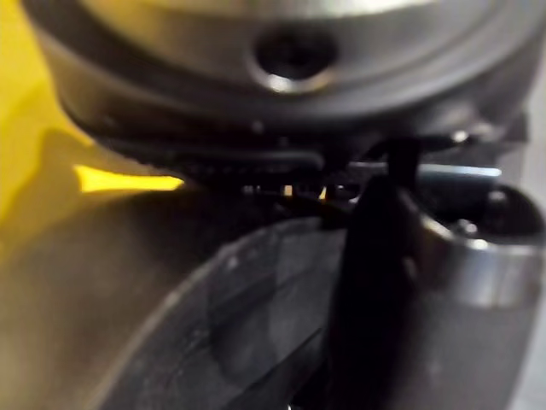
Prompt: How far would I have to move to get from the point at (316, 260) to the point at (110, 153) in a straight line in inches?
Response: 2.6 in

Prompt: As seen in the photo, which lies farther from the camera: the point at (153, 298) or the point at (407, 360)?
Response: the point at (153, 298)

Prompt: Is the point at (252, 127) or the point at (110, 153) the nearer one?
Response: the point at (252, 127)

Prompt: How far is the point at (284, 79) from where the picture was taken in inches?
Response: 1.8 in

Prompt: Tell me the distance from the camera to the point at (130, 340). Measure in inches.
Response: 2.4 in

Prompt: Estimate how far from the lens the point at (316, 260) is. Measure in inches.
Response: 2.9 in

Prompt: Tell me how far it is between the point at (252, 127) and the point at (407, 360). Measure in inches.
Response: 2.0 in

